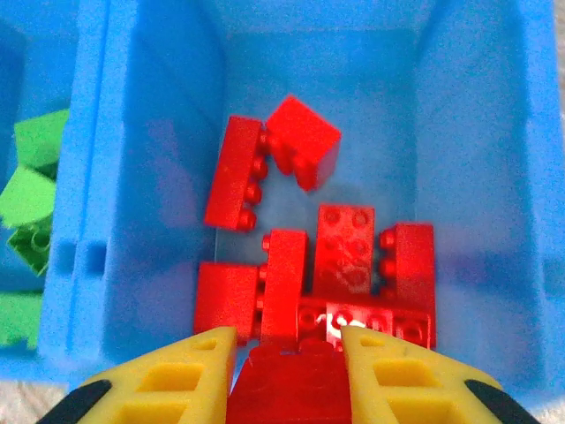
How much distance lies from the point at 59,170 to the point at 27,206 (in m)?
0.083

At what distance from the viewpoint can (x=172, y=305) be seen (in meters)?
0.157

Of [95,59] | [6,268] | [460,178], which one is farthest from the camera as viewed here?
[6,268]

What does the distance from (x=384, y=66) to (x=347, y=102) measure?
34 millimetres

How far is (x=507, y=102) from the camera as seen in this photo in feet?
0.400

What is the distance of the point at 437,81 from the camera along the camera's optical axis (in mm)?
186

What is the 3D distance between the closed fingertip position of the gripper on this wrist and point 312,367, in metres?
0.009

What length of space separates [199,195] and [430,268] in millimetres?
127

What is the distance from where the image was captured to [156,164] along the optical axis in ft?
0.466

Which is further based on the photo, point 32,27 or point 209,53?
point 32,27

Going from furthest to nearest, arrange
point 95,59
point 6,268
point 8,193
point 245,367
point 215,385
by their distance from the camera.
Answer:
point 6,268, point 8,193, point 95,59, point 245,367, point 215,385

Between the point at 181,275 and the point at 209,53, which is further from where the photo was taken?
the point at 209,53

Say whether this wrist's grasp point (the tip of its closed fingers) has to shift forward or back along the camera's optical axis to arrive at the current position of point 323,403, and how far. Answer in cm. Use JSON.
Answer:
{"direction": "back", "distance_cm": 1.8}

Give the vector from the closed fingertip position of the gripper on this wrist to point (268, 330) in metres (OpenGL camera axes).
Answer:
(-0.009, -0.025, -0.083)

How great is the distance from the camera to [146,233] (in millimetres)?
135

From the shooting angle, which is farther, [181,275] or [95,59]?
[181,275]

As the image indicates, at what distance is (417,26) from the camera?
0.218 metres

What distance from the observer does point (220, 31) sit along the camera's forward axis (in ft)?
0.717

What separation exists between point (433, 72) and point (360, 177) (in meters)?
0.072

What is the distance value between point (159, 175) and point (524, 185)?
135 millimetres

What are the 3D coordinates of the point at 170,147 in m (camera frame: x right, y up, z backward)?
(-0.051, 0.029, -0.154)

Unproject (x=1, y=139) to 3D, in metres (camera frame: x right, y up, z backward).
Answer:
(-0.194, 0.050, -0.234)

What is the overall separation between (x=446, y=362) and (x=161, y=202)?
120 millimetres

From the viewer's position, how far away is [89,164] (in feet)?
0.385

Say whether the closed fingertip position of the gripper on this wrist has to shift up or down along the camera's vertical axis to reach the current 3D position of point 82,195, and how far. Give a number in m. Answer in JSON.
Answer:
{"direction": "up", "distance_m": 0.041}

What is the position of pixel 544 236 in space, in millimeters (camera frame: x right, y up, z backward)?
(80, -7, -104)

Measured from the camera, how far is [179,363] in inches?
2.79
